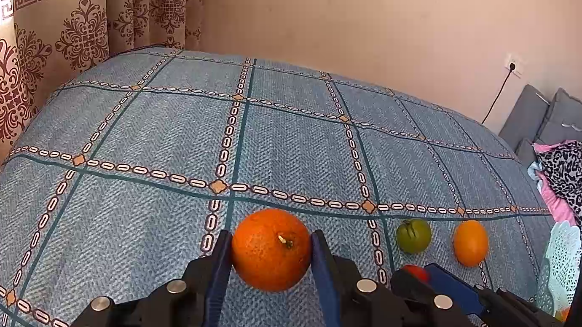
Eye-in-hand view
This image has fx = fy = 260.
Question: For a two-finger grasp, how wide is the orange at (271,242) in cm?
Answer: about 3.5 centimeters

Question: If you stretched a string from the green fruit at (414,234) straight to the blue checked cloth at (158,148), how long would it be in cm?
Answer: about 21.8 centimeters

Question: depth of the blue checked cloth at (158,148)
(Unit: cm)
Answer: about 20.6 centimeters

